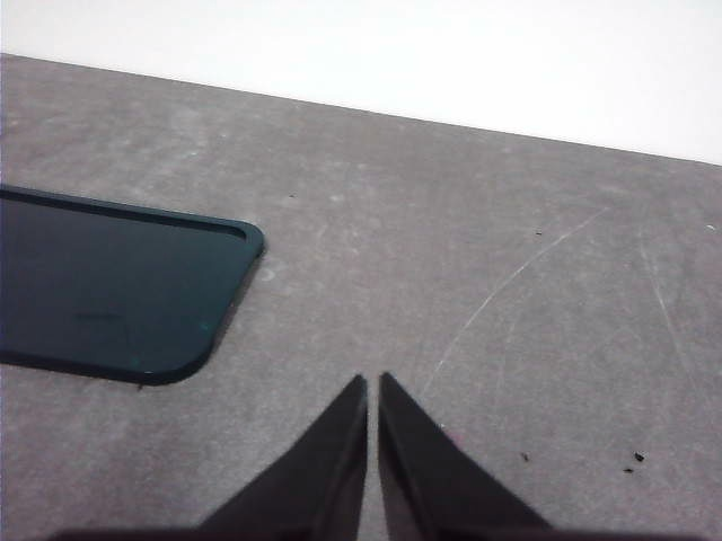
more distant: pixel [316, 62] or pixel [450, 372]: pixel [316, 62]
depth order the black tray near [103, 287] vs pixel [436, 51] - farther: pixel [436, 51]
